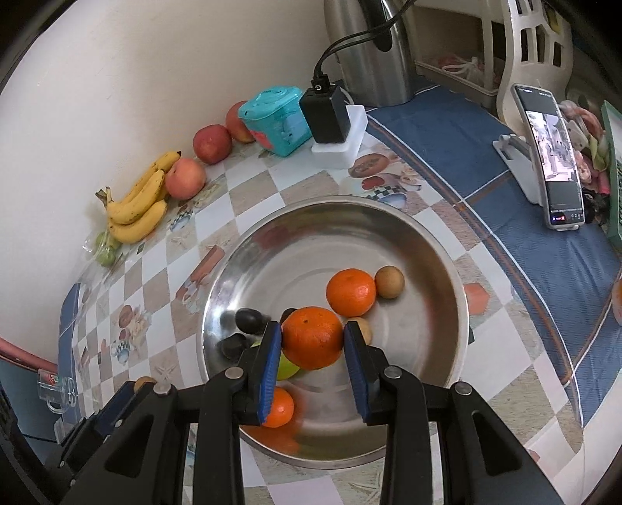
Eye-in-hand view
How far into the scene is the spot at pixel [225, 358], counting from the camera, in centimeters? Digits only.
21.3
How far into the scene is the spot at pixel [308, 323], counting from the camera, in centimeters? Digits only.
11.7
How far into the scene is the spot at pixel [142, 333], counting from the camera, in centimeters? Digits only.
28.5
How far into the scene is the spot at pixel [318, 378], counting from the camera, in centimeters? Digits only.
19.0
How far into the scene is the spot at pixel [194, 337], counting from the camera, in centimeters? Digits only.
25.0
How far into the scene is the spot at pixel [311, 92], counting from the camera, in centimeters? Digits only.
21.5
